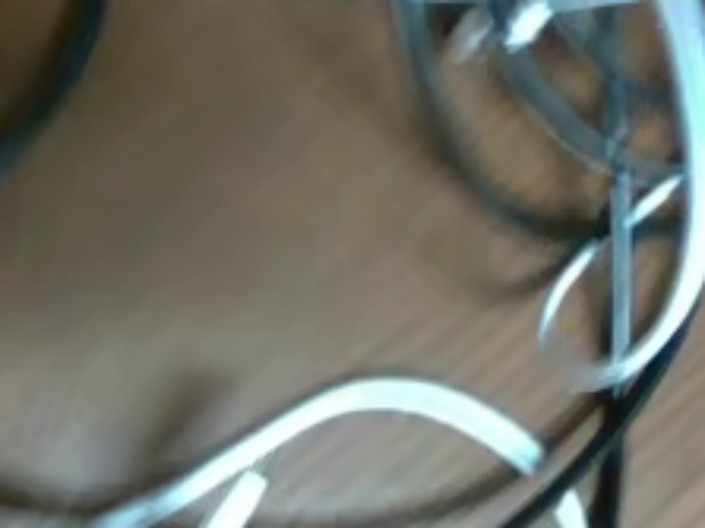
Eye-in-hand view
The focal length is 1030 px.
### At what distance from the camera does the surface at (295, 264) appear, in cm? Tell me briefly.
The surface at (295, 264) is at a depth of 20.4 centimeters.

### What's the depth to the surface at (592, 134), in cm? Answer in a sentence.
From the viewpoint of this photo, the surface at (592, 134) is 22.7 centimeters away.

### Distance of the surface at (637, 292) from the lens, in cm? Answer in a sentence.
The surface at (637, 292) appears at a camera distance of 23.0 centimeters.

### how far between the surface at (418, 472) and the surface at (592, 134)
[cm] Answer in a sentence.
The direct distance between the surface at (418, 472) and the surface at (592, 134) works out to 8.4 centimeters.

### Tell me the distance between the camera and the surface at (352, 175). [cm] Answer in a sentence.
In this image, the depth of the surface at (352, 175) is roughly 20.9 centimeters.

